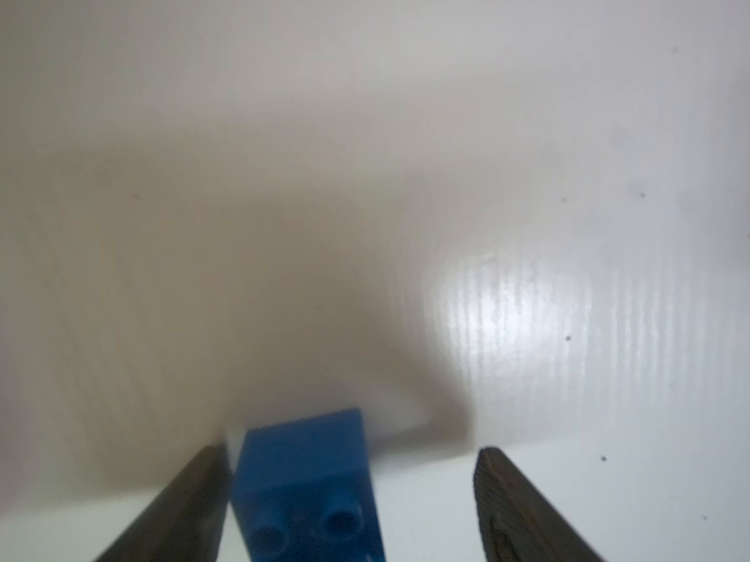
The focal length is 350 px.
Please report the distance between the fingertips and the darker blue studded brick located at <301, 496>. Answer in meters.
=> 0.021
